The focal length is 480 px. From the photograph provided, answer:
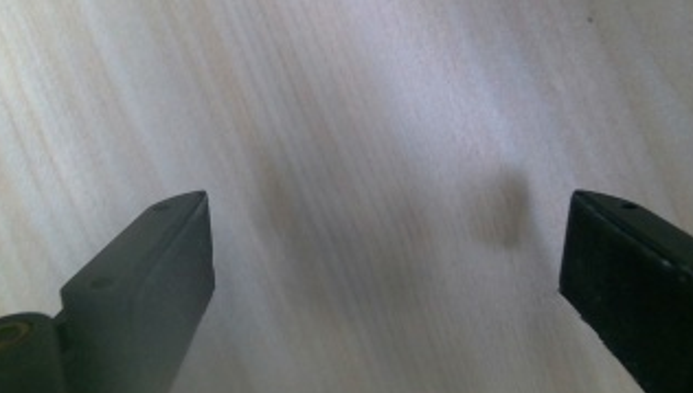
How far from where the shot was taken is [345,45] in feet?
0.374

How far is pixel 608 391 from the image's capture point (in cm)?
12.8

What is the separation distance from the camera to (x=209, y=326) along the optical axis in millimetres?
127

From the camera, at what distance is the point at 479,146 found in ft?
0.388

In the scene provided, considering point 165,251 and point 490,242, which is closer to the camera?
point 165,251

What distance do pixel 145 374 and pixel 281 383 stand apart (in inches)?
2.63

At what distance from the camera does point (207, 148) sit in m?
0.119

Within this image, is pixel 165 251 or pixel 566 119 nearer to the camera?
pixel 165 251

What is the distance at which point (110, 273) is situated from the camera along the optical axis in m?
0.067

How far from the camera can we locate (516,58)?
0.114 m

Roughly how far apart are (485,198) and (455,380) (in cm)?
5.0

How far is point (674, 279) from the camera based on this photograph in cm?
6.8

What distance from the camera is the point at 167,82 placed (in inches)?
4.56

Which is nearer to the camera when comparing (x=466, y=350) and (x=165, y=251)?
(x=165, y=251)

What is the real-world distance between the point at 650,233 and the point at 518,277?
5.1 centimetres

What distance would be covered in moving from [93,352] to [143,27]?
80 mm

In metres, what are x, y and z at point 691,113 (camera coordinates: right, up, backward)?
(0.084, 0.020, -0.115)

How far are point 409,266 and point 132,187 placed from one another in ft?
0.240

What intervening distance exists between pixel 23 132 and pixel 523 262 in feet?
0.429

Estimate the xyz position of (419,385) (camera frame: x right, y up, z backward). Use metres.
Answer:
(0.020, -0.051, -0.129)

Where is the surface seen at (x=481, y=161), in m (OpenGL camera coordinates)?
(0.034, 0.009, -0.119)
